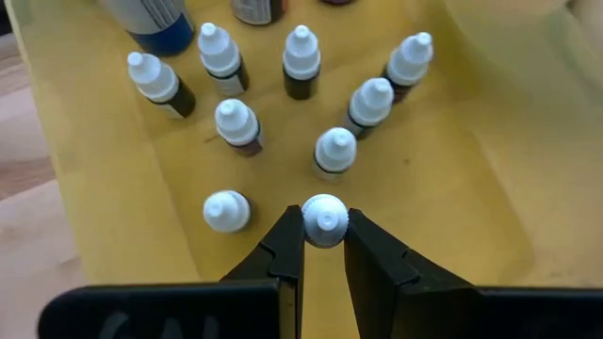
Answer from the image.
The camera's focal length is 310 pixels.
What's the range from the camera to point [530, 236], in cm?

Roughly 15.8 cm.

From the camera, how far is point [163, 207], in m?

Roughly 0.159 m.

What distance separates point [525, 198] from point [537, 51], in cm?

Roughly 8.5 cm.

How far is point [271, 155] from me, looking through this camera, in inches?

Roughly 6.5 in.

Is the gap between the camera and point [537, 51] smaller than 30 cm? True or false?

True.

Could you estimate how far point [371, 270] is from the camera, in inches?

Roughly 2.9 in.

